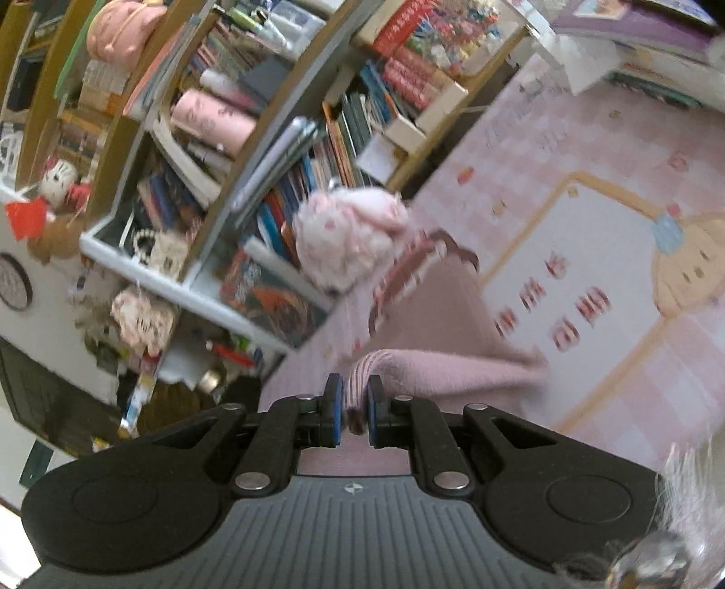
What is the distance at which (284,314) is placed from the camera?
2.408ft

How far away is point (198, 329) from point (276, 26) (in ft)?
3.347

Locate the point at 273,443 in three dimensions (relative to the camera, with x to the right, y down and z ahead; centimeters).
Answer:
(-1.7, 3.1, 6.7)

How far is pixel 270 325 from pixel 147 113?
0.547 meters

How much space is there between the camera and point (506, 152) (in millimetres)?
424

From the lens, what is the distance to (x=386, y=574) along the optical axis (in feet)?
0.121

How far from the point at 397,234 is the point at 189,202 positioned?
465mm

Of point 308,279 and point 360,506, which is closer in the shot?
point 360,506

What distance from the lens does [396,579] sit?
36 mm

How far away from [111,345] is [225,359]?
2.149ft

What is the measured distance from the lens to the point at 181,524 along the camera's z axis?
43 millimetres

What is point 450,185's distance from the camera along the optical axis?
526mm

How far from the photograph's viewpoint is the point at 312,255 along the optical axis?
0.642 metres

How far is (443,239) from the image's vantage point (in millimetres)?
475

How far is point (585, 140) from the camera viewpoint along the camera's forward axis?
29.1 cm

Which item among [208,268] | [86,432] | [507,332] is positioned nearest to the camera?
[507,332]

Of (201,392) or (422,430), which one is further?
(201,392)

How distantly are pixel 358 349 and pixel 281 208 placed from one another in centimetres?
38.1

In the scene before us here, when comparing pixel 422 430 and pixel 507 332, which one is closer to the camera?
pixel 422 430

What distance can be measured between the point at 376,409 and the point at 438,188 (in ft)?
1.760

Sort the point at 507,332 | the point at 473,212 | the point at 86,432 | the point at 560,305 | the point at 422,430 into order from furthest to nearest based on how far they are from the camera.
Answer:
the point at 86,432 → the point at 473,212 → the point at 507,332 → the point at 560,305 → the point at 422,430

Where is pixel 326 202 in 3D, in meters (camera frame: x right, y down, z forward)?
(-0.043, -0.177, 0.587)

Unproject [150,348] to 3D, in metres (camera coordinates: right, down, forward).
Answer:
(-0.532, 0.124, 0.781)
